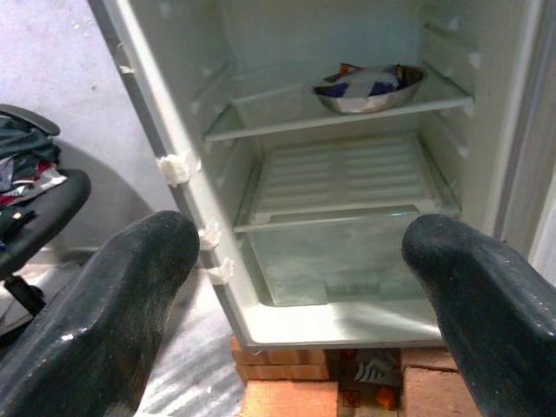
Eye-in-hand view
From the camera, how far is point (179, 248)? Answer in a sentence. Looking through the camera, point (179, 248) is about 9.0 centimetres away.
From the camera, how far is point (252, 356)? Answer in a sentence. Looking through the camera, point (252, 356) is about 72.9 centimetres away.
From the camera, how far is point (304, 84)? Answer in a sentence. Looking through the camera, point (304, 84) is about 49.5 centimetres away.
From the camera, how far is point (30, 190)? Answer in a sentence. Looking through the camera, point (30, 190) is about 80.8 centimetres away.
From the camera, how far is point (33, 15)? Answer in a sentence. Looking through the camera, point (33, 15) is about 81.6 centimetres away.
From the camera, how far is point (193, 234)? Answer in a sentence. Looking through the camera, point (193, 234) is about 10.0 centimetres away.
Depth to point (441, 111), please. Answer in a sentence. The distance between the lens and point (441, 111) is 57.0 centimetres.
